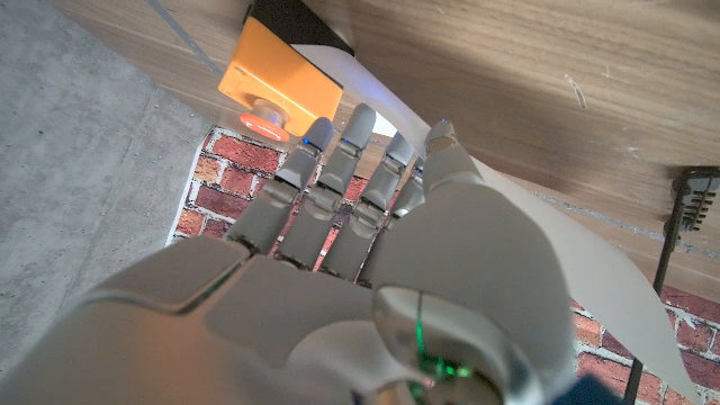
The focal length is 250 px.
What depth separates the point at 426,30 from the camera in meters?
0.169

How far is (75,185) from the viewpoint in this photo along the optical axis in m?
0.410

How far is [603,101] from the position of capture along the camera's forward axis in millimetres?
173

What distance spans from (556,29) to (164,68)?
497 mm

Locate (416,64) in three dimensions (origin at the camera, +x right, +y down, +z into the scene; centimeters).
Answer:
(4.9, -10.8, 20.1)

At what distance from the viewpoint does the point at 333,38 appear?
0.193 meters

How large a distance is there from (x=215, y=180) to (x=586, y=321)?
95.1 centimetres

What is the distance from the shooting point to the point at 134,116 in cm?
46.2

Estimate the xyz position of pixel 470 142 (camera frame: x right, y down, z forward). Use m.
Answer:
(0.132, -0.071, 0.287)

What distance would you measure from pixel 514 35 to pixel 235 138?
0.664 metres

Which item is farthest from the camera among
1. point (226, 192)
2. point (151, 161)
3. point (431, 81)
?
point (226, 192)

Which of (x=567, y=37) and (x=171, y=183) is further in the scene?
(x=171, y=183)

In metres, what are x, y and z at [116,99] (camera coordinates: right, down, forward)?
(-0.408, -0.172, 0.424)

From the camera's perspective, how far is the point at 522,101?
0.654 feet

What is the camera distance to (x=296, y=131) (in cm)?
23.9

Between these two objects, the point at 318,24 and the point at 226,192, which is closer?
the point at 318,24

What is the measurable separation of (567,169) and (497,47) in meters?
0.182

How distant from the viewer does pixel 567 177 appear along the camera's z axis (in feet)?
0.932

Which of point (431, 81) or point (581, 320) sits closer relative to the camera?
point (431, 81)

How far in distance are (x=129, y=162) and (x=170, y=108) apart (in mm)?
130

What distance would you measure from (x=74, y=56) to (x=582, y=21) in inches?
22.82

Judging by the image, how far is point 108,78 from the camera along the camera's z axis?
405 millimetres

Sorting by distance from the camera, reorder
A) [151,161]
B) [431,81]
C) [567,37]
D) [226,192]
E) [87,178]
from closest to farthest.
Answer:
1. [567,37]
2. [431,81]
3. [87,178]
4. [151,161]
5. [226,192]
